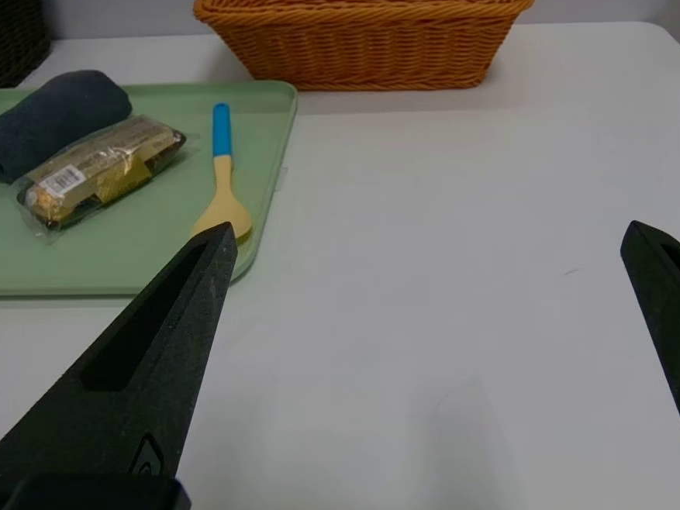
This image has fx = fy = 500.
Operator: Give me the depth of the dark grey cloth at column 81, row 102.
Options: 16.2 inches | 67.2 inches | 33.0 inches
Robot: 16.2 inches
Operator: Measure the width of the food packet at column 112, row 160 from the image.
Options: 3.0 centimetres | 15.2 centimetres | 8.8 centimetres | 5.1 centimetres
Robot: 5.1 centimetres
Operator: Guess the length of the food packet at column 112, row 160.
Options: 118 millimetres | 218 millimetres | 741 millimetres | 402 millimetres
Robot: 118 millimetres
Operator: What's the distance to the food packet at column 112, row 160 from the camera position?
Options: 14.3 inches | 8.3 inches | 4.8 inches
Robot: 14.3 inches
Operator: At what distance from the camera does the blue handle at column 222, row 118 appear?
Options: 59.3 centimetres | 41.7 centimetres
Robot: 41.7 centimetres
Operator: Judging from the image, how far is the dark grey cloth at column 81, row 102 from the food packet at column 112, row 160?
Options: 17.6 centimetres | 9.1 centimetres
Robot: 9.1 centimetres
